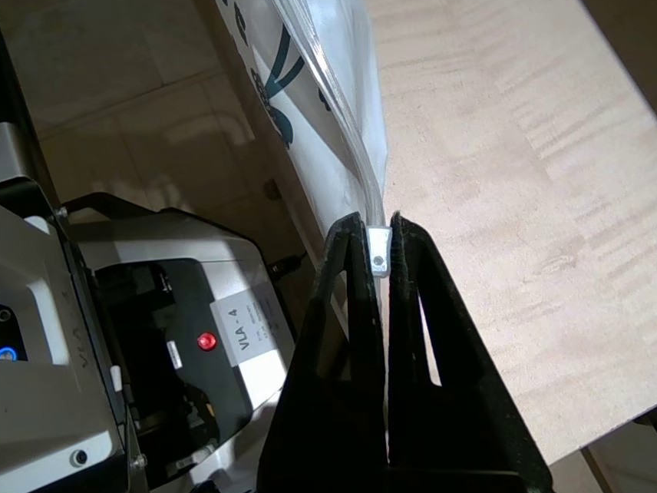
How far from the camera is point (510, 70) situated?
0.292 metres

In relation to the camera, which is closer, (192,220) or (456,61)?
(456,61)

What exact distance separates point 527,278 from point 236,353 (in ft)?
1.830

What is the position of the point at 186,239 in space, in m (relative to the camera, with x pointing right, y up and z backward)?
(-0.224, 0.011, -0.781)

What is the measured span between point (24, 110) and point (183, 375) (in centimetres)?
43.5

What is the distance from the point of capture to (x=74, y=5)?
1.182 m

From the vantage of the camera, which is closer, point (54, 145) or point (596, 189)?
point (596, 189)

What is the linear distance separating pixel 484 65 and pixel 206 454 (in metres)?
0.678

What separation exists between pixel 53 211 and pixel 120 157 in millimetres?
728

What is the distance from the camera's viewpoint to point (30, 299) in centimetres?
34.4

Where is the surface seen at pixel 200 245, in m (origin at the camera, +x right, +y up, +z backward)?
(-0.202, 0.002, -0.780)

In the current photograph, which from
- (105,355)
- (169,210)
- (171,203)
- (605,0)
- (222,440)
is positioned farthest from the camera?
(171,203)

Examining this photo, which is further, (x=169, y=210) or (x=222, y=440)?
(x=169, y=210)

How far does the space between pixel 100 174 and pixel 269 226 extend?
38.4cm

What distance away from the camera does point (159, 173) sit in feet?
3.566

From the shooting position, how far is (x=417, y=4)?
299 mm

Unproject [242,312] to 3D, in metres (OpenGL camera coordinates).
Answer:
(-0.133, -0.099, -0.756)

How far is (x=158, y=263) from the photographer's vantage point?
0.776 m

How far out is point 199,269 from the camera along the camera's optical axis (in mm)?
774

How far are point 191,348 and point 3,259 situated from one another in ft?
1.545

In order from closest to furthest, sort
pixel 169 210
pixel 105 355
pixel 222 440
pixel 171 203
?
pixel 105 355
pixel 222 440
pixel 169 210
pixel 171 203

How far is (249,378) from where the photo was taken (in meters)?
0.736

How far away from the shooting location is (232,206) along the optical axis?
3.546ft
